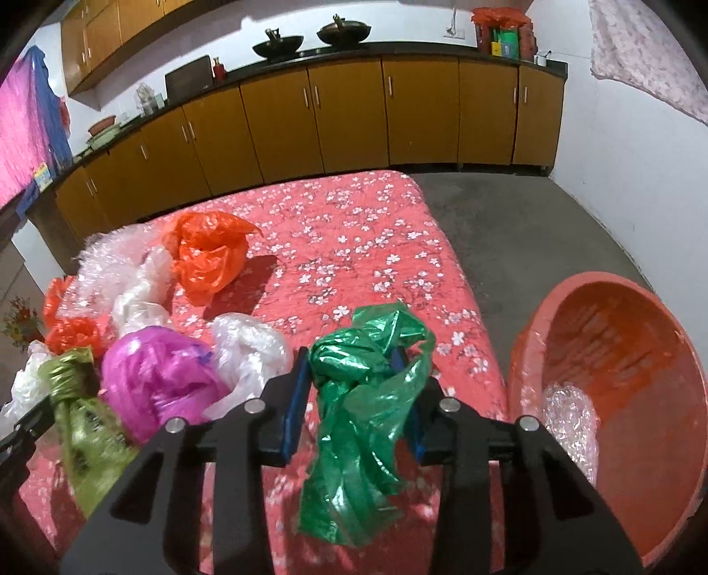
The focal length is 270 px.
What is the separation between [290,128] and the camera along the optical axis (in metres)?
1.26

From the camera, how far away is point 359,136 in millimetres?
1305

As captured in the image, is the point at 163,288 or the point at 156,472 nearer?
the point at 156,472

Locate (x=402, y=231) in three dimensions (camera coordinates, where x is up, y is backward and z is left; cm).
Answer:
(5.4, -24.9, -4.6)

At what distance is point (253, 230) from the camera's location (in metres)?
0.21

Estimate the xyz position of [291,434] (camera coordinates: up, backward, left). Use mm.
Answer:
(-42, -69, 18)

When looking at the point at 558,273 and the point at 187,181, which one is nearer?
the point at 558,273

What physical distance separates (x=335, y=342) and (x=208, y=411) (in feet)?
0.27

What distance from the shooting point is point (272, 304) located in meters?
0.20

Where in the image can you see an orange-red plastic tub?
(629, 354)

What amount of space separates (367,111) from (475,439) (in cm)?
149.5

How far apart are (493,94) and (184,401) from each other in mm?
1699

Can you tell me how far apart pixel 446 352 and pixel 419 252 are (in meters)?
0.10

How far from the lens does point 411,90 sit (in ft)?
3.62

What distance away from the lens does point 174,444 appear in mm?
53

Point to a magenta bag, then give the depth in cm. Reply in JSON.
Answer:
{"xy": [159, 376], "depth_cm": 10.9}

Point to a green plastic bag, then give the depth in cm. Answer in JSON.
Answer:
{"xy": [359, 425], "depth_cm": 7.8}

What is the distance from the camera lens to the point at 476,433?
0.06 metres

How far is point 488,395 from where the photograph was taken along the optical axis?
0.13 meters

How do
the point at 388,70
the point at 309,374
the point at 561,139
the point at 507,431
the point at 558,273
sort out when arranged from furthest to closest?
the point at 561,139, the point at 388,70, the point at 558,273, the point at 309,374, the point at 507,431
